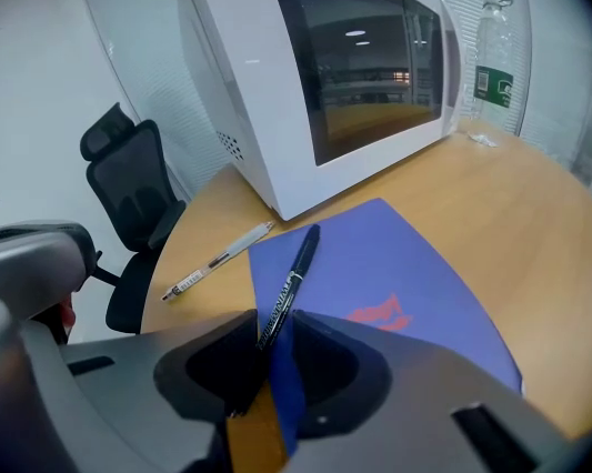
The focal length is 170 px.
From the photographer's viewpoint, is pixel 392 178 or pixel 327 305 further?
pixel 392 178

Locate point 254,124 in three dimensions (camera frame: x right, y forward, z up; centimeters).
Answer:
(-2.4, 8.9, 6.9)

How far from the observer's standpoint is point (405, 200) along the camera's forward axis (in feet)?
0.539

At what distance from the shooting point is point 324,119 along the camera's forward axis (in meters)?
0.113

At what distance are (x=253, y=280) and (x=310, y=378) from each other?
0.277 feet

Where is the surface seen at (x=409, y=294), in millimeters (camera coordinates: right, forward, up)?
(79, 104, -41)

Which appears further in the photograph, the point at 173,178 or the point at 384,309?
the point at 173,178

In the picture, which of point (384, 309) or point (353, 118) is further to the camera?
point (353, 118)

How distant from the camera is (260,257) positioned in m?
0.152

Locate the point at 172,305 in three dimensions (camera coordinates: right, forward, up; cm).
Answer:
(-11.8, 13.3, -7.0)

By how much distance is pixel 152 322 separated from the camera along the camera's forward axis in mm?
122

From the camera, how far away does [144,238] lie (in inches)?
25.59

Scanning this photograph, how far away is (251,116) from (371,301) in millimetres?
143

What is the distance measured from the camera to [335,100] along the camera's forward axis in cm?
10.7

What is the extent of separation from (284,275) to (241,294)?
0.039 m

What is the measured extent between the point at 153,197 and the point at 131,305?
1.573 ft

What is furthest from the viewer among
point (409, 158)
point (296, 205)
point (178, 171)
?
point (178, 171)

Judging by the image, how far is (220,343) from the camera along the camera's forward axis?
63 millimetres

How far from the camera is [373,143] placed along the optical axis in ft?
0.503

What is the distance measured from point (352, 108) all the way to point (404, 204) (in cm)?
10.8

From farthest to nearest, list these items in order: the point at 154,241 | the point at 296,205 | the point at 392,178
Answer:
the point at 154,241
the point at 392,178
the point at 296,205

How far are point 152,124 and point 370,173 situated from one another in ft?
2.767

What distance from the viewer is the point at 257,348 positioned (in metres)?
0.107
